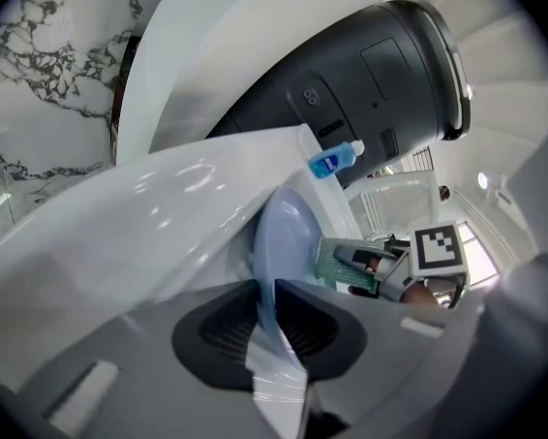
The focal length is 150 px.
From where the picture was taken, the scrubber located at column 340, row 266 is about 22.4 cm away.
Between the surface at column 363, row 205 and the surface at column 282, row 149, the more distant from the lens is the surface at column 363, row 205.
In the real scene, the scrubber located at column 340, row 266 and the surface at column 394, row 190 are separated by 64.6 cm, point to point.
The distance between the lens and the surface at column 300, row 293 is 8.3 cm.
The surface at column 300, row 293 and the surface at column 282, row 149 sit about 17.6 cm from each other.
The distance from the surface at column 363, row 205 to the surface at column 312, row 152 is 57.9 cm.
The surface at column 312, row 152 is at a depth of 30.7 cm.
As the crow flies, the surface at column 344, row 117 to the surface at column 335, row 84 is 10.1 cm.
